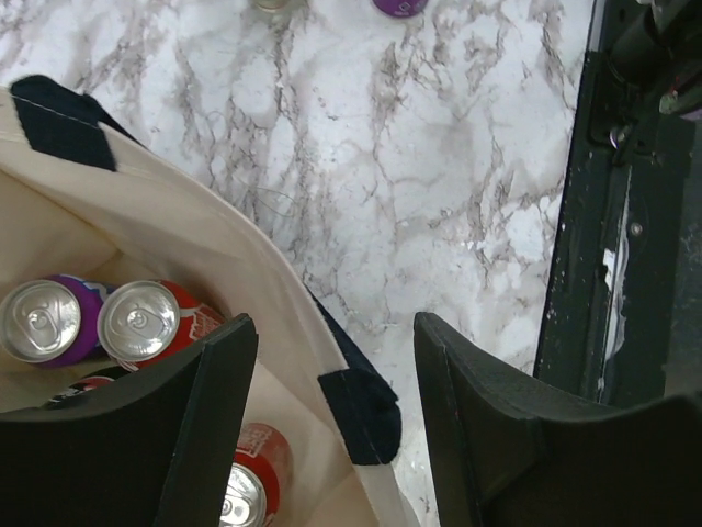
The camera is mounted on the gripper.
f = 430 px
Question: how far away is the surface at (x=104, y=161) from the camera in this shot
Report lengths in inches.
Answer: 7.4 in, roughly.

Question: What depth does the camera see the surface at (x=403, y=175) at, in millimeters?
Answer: Close to 433 mm.

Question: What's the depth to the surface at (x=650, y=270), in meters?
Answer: Roughly 0.428 m.

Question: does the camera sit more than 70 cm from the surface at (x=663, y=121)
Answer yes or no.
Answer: No.

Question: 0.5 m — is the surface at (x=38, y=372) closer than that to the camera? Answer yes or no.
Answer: Yes.

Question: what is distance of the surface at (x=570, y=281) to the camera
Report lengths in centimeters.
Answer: The depth is 42.6 cm.

